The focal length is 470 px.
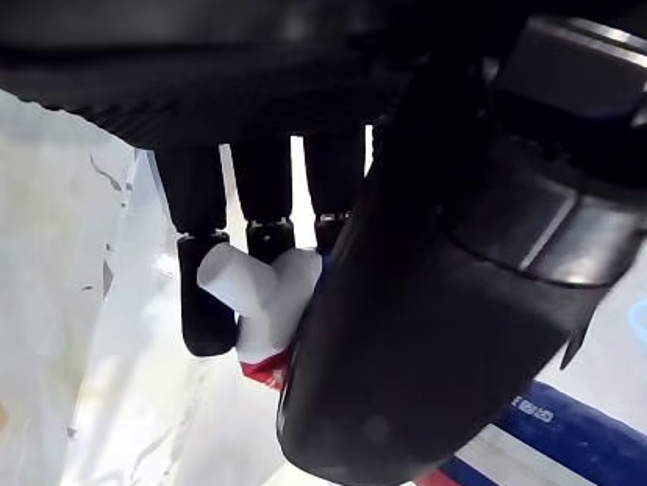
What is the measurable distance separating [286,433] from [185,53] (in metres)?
0.066

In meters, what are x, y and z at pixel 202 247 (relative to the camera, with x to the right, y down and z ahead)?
(-0.034, 0.002, 0.132)

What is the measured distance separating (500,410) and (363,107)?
0.051 meters

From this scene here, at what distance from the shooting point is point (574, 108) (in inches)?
1.94

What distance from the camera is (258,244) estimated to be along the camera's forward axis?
141 millimetres

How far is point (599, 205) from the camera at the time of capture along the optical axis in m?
0.046

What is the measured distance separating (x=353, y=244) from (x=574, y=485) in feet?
0.200

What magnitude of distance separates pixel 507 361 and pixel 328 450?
0.127 feet

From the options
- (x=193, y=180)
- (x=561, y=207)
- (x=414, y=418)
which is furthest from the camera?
(x=193, y=180)

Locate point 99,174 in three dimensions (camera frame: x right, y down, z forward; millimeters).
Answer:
(-73, -22, 156)

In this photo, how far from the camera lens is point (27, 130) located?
0.512 ft

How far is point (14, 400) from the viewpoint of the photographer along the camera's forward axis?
17.5 cm

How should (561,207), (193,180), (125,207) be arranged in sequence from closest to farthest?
(561,207)
(193,180)
(125,207)

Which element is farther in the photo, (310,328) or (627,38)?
(310,328)

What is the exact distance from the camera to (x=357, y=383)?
0.230 feet

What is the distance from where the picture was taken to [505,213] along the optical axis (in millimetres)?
49

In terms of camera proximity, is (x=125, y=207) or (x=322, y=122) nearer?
(x=322, y=122)

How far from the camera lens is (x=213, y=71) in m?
0.063

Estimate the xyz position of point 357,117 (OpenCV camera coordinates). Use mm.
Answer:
(6, -22, 86)

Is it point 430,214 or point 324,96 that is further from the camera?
point 324,96

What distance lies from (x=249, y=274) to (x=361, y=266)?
0.174ft

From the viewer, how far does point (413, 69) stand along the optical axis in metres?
0.063

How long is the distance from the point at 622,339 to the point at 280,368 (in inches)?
21.02
